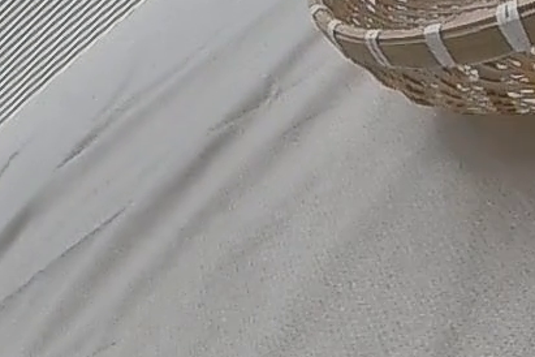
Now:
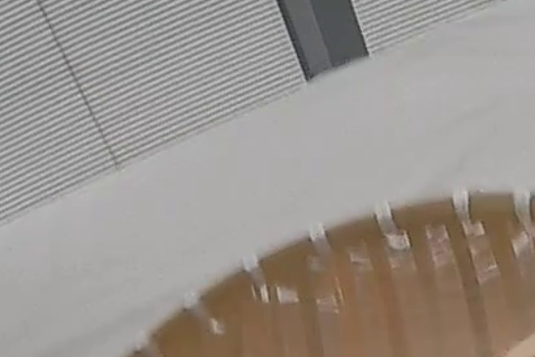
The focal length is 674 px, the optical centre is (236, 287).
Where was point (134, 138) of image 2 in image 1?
out of view
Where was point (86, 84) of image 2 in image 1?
out of view
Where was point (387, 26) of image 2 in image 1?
out of view
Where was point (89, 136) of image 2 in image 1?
out of view
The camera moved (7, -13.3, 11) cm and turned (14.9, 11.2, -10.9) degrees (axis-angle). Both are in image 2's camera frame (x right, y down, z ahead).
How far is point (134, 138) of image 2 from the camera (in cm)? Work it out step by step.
In image 1: out of view, so can't triangulate
Depth by eye ~ 110.0 cm
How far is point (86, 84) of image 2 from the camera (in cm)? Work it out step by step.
In image 1: out of view, so can't triangulate
Depth by eye ~ 105.5 cm
